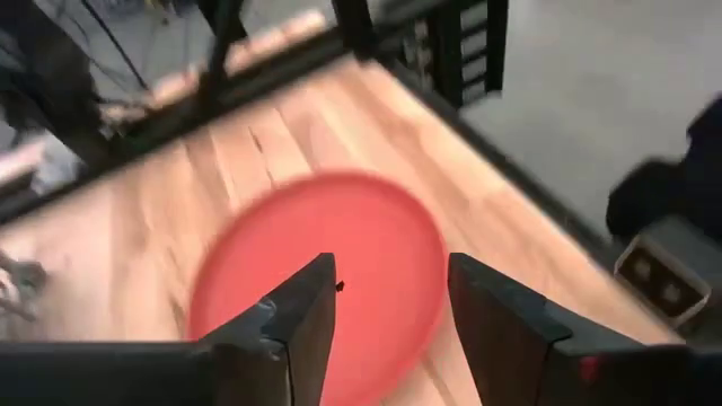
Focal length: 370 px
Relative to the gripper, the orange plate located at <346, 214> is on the left.
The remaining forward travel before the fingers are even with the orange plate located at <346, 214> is 22 centimetres.
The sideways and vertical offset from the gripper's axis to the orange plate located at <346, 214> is 3 centimetres to the left and 7 centimetres down.
